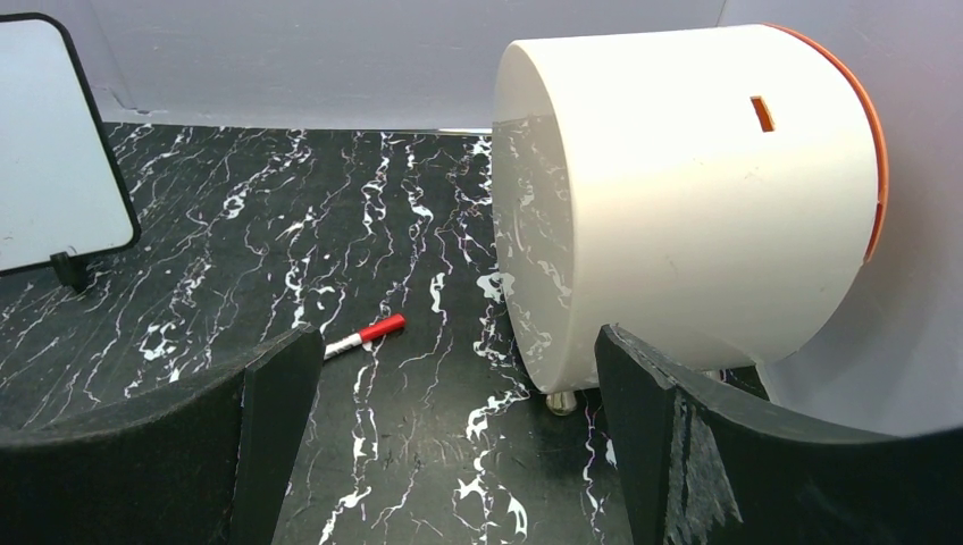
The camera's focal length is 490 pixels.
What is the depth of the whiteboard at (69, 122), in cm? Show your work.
Physical size ≈ 18.7 cm
Opposite edges: (69, 40), (69, 254)
Size in the image = 254 − 40 = 214 px
Depth = focal length × physical size / size in the image = 490 × 18.7 / 214 = 42.8 cm
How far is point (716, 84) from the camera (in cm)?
25.9
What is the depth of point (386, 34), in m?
0.628
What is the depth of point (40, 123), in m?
0.415
